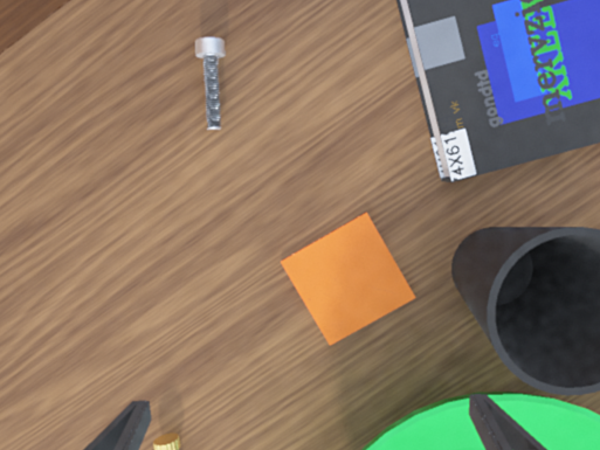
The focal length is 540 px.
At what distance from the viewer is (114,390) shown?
1.012 feet

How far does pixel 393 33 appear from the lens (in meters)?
0.28

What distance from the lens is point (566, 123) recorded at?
10.40 inches

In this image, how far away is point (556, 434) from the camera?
285 millimetres

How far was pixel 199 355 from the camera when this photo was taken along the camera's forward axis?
0.30 metres

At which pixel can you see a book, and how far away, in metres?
(532, 45), 0.261 metres

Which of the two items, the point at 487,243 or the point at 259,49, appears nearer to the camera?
the point at 487,243

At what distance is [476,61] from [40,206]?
24.4cm

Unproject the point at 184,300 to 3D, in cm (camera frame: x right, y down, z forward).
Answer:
(-6.5, 4.3, 30.2)

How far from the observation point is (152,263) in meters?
0.30

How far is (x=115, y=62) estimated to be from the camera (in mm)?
289

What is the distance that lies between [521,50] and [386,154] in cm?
8.2

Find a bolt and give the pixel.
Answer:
(211, 61)

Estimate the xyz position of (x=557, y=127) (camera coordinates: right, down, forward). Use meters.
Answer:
(0.127, -0.048, 0.264)

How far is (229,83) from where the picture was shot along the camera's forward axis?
289mm

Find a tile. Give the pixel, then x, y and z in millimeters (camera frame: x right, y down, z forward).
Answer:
[347, 278], at (26, 29, 295)

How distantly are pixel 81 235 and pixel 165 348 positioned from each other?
0.08m

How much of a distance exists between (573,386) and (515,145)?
0.12 m

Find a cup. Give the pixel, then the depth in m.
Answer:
[560, 303], 0.260 m
